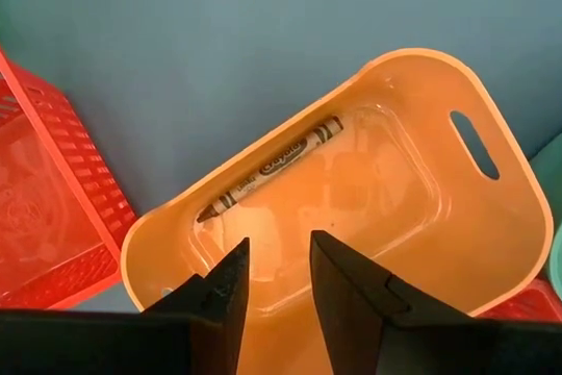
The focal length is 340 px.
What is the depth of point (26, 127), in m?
0.185
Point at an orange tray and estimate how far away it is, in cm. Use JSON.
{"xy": [389, 188], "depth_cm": 17.5}
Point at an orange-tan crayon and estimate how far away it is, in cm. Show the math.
Pixel: (329, 128)
Opposite edges: (197, 219), (339, 121)
Span in pixels = sqrt((339 - 197)^2 + (219 - 121)^2) = 173 px
Real span: about 8.7 cm
Depth = focal length * real span / span in pixels = 340 * 8.7 / 173 = 17.1 cm
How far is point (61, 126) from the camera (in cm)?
14.7
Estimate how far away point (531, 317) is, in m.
0.141
